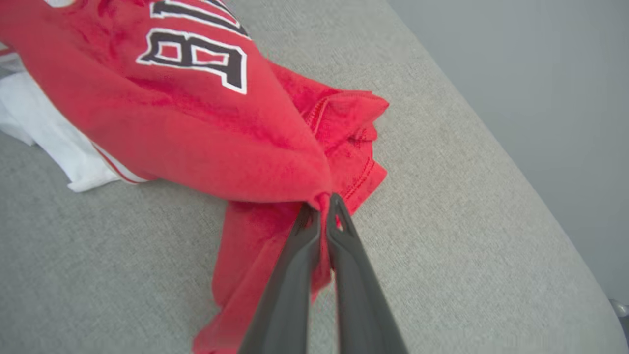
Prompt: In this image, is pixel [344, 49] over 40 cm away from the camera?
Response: No

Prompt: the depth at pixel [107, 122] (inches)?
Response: 5.0 in

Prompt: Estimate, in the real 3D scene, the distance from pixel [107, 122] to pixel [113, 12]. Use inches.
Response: 3.5 in

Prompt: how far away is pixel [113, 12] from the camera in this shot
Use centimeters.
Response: 15.3 cm

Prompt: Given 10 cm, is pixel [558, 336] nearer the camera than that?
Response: No

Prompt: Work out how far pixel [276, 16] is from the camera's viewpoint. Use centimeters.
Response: 21.8 cm

